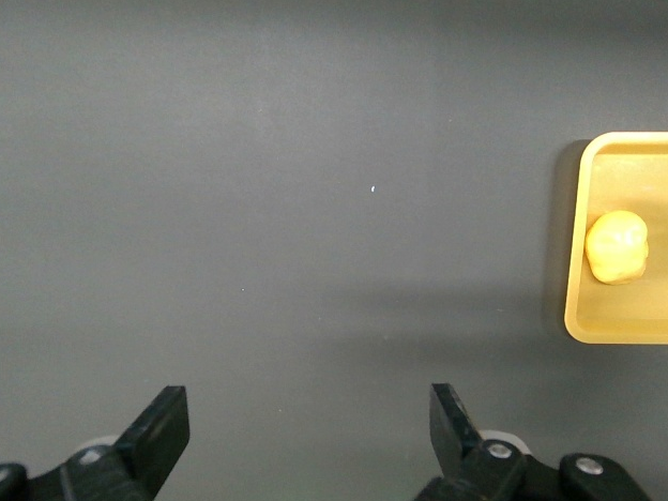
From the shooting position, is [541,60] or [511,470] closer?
[511,470]

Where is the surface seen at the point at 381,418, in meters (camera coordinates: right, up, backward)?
(0.068, -0.238, -0.586)

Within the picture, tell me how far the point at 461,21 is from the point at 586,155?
219 millimetres

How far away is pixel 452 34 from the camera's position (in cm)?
50.1

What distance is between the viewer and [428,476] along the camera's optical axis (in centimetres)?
59.8

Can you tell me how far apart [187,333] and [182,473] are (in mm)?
222

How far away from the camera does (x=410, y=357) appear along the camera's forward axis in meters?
0.569

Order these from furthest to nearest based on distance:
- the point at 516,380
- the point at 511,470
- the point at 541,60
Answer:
the point at 516,380 → the point at 541,60 → the point at 511,470

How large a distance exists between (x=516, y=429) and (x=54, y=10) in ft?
2.691

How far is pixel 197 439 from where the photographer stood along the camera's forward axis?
60.1cm

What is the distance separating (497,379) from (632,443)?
0.219 meters

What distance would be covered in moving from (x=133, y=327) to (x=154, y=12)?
409mm

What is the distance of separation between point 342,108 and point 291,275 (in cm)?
22.4

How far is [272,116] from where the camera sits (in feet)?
1.718

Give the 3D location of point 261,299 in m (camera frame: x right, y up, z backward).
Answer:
(-0.098, -0.066, -0.563)

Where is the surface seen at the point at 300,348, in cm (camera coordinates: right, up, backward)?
(-4.6, -13.5, -57.3)

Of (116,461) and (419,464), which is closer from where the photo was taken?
(116,461)

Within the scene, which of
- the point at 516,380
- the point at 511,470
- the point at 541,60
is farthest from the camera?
the point at 516,380

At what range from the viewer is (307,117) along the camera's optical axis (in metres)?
0.522

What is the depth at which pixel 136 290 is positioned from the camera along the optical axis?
22.32 inches

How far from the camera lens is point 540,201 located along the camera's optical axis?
529 mm

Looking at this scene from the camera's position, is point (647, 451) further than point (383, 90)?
Yes

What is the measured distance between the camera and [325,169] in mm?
532
